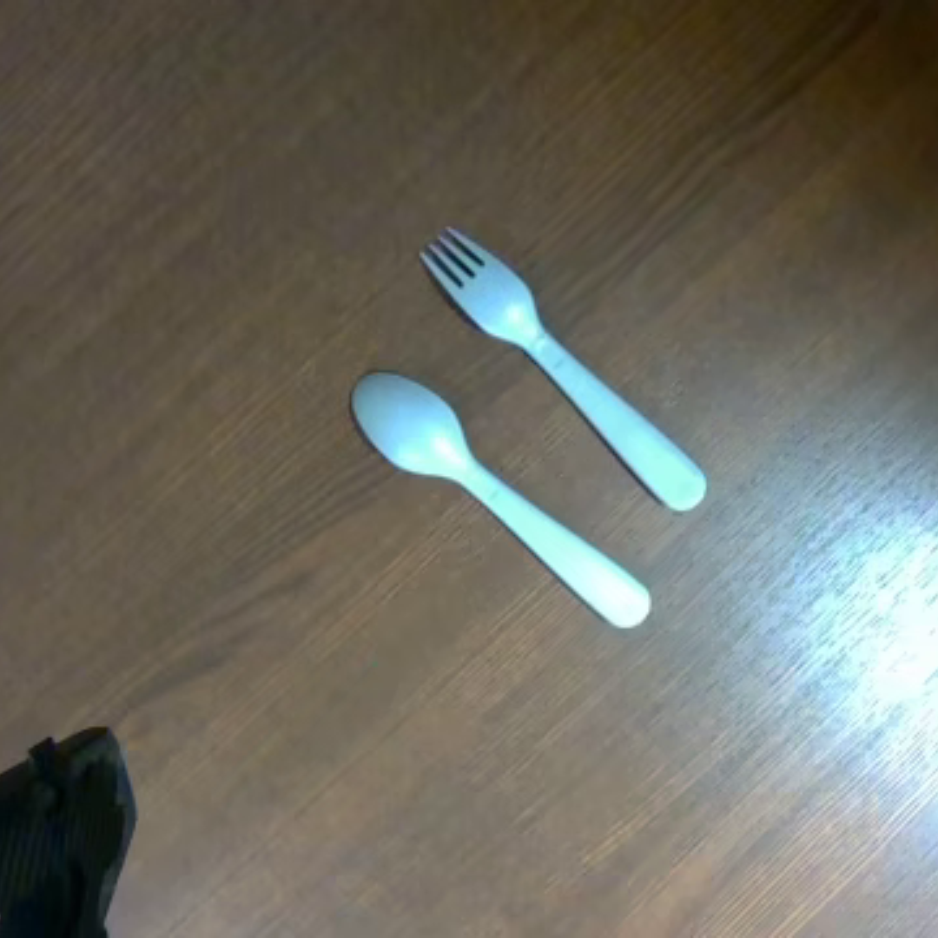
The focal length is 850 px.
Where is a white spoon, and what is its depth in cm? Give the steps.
Pixel: (407, 420)
Opposite edges: (364, 381), (627, 627)
Apparent span = √((627 − 364)² + (627 − 381)²) = 360 px
Actual span ≈ 15.7 cm
Depth = focal length × actual span / apparent span = 850 × 15.7 / 360 = 37.1 cm
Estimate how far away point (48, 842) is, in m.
0.080
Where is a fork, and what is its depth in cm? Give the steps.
Pixel: (478, 282)
Opposite edges: (436, 241), (696, 501)
Apparent span = √((696 − 436)² + (501 − 241)²) = 368 px
Actual span ≈ 15.8 cm
Depth = focal length × actual span / apparent span = 850 × 15.8 / 368 = 36.5 cm
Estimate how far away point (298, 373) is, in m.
0.354
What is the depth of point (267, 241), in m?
0.348
